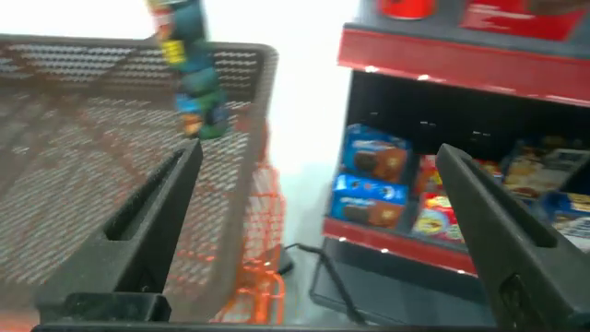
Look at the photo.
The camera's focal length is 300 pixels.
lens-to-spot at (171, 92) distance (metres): 0.478
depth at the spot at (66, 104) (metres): 0.467
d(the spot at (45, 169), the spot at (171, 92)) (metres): 0.199
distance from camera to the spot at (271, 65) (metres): 0.418
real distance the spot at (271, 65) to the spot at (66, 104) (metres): 0.331
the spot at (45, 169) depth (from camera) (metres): 0.392
